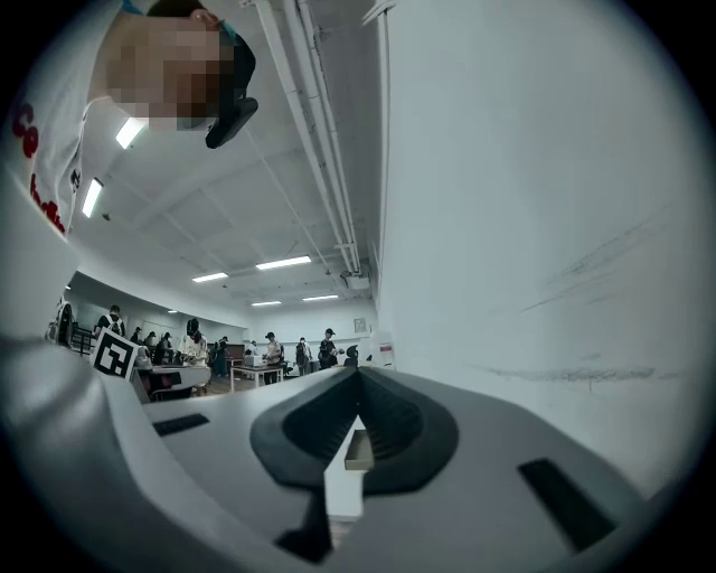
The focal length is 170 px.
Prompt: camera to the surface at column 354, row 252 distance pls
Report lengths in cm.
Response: 294 cm, roughly.

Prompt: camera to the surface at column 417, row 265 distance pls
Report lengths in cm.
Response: 71 cm, roughly.

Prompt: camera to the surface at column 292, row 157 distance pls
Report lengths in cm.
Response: 205 cm, roughly.

